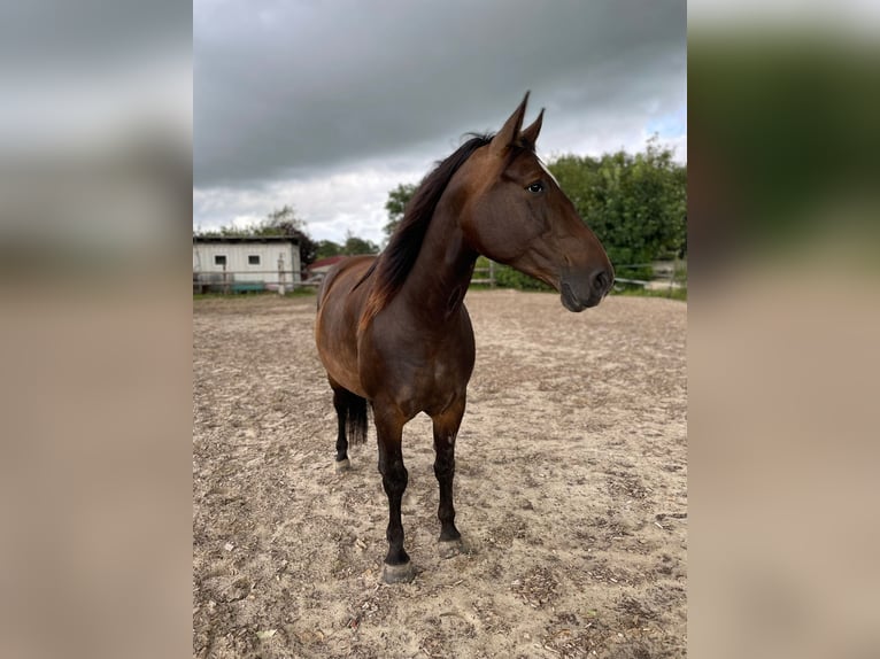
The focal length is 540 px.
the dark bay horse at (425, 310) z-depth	2213 mm
